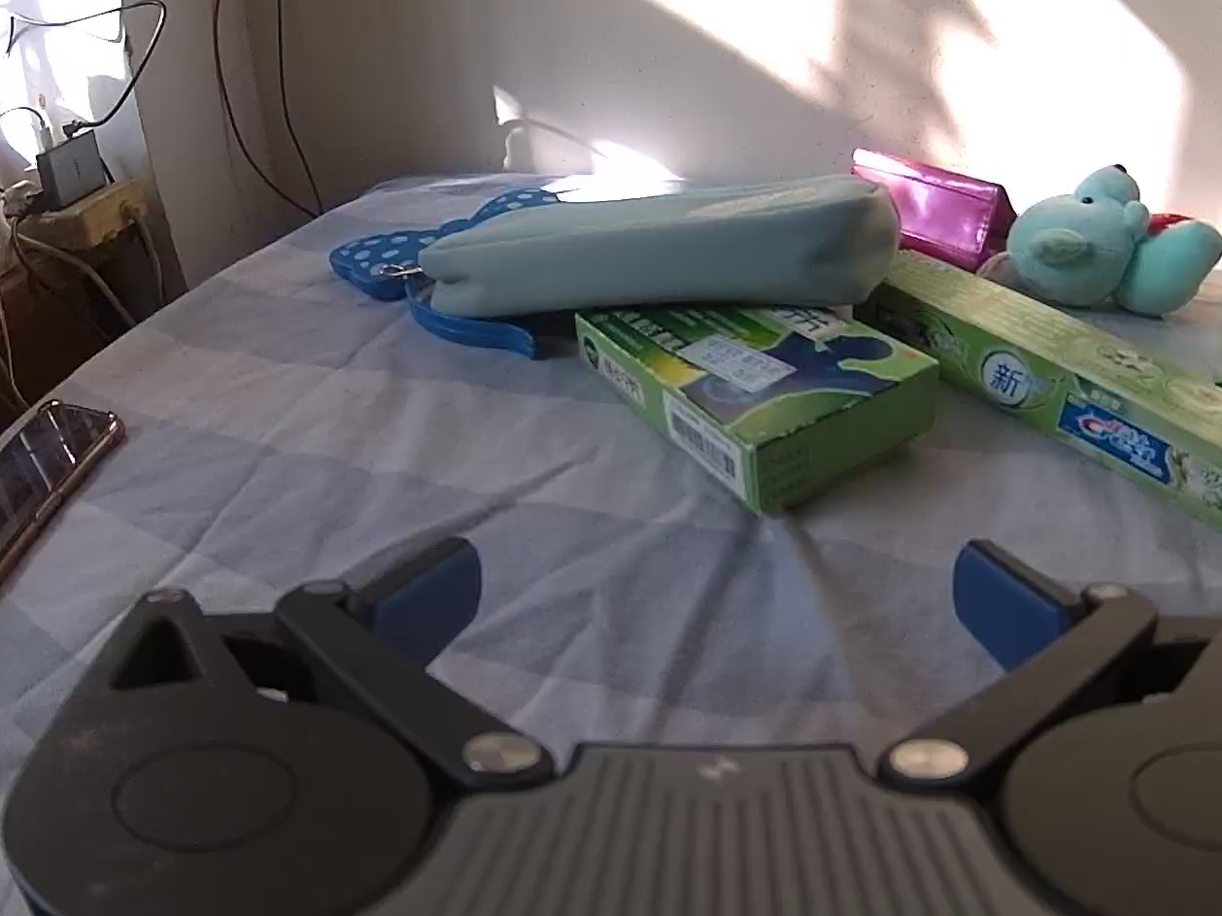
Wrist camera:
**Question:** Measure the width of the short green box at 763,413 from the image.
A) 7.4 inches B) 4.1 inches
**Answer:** B) 4.1 inches

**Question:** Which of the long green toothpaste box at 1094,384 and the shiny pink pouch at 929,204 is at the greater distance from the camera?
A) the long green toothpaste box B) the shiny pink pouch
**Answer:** B) the shiny pink pouch

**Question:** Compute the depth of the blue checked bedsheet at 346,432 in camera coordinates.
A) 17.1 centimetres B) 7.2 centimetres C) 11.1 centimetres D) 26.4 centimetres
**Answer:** D) 26.4 centimetres

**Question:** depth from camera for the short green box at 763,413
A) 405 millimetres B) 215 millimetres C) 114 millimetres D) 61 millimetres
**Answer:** B) 215 millimetres

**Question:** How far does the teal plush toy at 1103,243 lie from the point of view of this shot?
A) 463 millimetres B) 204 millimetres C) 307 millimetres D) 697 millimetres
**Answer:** C) 307 millimetres

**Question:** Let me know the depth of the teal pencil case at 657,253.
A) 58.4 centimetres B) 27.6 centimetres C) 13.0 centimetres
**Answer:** B) 27.6 centimetres

